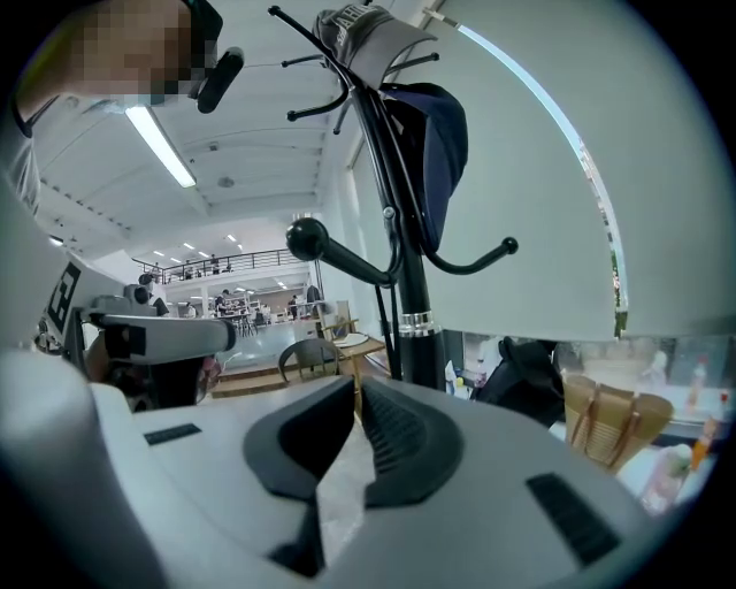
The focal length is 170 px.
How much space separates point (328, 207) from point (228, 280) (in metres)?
3.168

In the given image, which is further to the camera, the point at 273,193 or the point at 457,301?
the point at 273,193

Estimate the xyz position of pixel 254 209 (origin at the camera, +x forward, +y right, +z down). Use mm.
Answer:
(2461, -1736, -1399)

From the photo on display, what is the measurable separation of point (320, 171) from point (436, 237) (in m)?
2.761

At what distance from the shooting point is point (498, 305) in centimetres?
62.5

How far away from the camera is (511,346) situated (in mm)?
516

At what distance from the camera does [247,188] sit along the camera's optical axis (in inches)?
84.52

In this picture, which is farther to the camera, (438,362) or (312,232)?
(438,362)

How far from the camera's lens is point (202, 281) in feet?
11.268

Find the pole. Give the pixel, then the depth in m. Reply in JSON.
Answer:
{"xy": [414, 335], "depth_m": 0.171}

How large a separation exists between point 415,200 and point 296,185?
301.2 cm

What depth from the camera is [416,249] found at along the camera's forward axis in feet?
0.569

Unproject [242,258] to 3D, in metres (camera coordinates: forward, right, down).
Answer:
(3.729, -2.863, -0.884)

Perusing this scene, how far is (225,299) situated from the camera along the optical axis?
362.2 cm

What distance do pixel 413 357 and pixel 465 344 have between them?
3.542 ft

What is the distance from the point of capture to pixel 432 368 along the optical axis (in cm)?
16.7

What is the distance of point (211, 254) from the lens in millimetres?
3480

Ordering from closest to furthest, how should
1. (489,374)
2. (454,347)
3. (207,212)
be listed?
(489,374), (454,347), (207,212)
